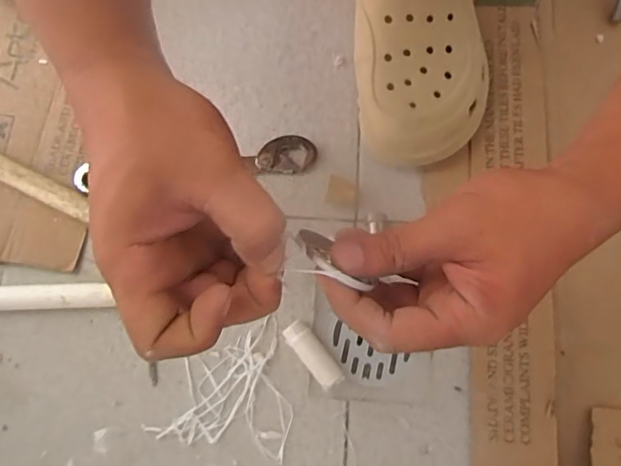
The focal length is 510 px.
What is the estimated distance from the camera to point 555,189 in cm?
23.0

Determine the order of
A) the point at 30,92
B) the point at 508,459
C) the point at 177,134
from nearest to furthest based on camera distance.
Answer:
the point at 177,134 < the point at 508,459 < the point at 30,92

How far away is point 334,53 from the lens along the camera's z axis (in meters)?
0.489

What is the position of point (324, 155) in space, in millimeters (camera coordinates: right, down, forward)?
(13, -70, 463)

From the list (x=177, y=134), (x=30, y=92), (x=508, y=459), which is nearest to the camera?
(x=177, y=134)

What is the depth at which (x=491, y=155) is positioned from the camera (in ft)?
1.487

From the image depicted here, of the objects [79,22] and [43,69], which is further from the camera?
[43,69]

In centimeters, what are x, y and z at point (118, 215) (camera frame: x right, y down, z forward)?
(-7.8, -0.7, 21.2)

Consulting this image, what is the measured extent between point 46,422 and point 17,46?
1.112 ft

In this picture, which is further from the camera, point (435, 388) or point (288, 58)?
point (288, 58)

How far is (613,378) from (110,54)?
0.430 m

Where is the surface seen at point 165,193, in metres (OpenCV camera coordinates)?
(-0.060, -0.017, 0.216)

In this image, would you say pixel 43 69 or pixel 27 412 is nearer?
pixel 27 412

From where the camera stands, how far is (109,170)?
212 millimetres

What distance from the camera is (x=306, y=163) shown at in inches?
17.97

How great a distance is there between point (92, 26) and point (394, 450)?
362 millimetres

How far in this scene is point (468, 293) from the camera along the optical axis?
0.764 ft

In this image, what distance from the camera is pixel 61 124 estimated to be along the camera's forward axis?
469 mm

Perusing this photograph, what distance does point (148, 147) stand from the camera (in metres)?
0.211

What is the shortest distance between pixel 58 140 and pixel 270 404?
0.299 m

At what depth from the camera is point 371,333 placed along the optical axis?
0.236 meters

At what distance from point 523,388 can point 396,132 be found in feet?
0.755

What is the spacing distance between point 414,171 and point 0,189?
14.48 inches
